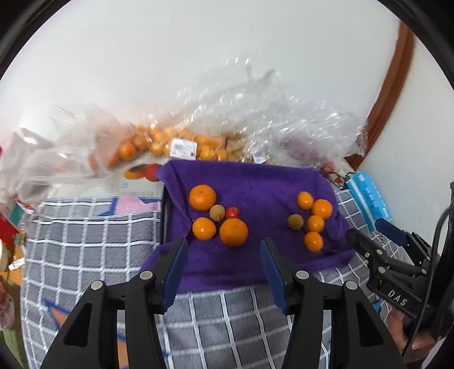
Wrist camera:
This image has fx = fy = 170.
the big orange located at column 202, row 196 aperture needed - 1.6 in
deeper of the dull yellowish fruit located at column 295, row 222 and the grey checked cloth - The dull yellowish fruit
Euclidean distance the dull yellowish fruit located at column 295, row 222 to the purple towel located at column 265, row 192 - 3.3 in
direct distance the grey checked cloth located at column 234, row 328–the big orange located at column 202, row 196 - 7.6 in
